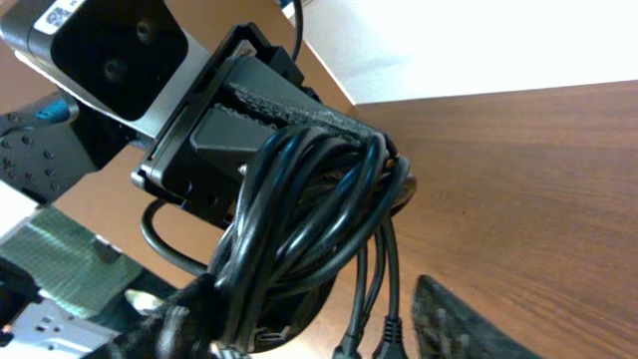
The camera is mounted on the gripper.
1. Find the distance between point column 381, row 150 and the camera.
Roughly 10.4 cm.
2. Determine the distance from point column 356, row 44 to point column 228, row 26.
Roughly 36.7 cm.
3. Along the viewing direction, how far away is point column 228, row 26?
Roughly 92.0 cm.
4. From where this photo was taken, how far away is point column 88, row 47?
Roughly 10.2 cm.
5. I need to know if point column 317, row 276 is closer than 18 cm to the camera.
Yep.
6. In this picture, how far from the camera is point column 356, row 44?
Roughly 88.7 cm.
